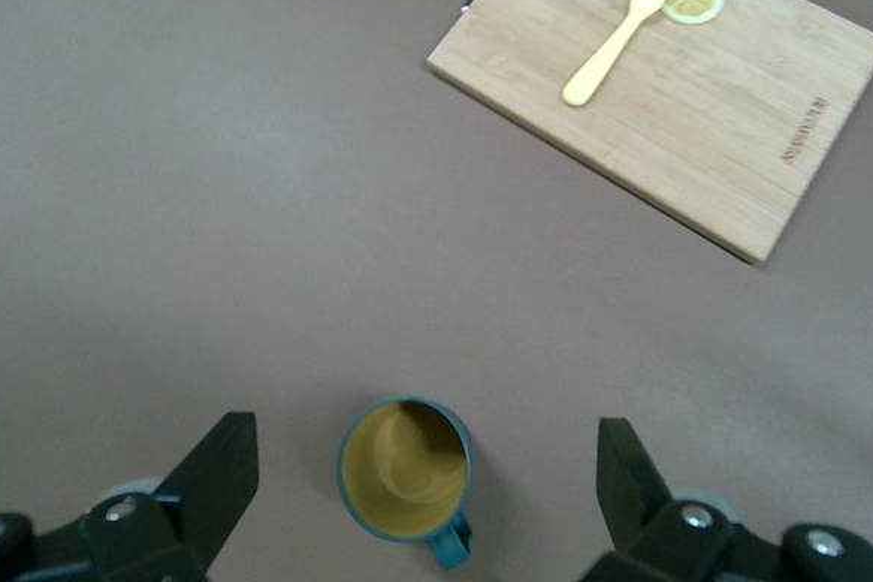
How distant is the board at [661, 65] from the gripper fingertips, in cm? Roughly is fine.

44 cm.

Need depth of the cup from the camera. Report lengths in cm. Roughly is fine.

42 cm.

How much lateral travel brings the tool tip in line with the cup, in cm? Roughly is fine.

3 cm to the left.

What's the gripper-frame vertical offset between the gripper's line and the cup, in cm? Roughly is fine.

14 cm down.

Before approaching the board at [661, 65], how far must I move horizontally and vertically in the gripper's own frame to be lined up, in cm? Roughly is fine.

18 cm to the right, 17 cm up.

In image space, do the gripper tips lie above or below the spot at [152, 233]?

Below.

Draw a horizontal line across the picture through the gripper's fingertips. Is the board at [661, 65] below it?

No.

